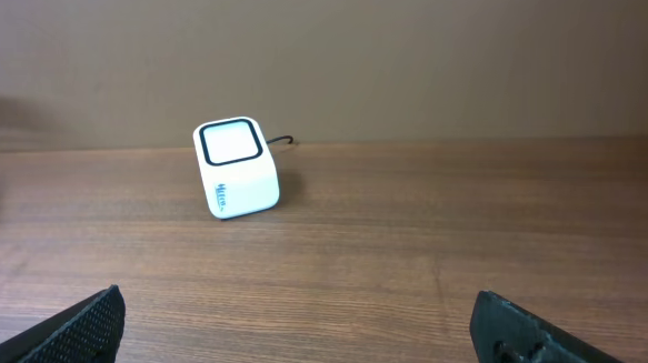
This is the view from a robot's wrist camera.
<question>tool tip to the white cube scanner, distance please</question>
<answer>34.4 cm</answer>
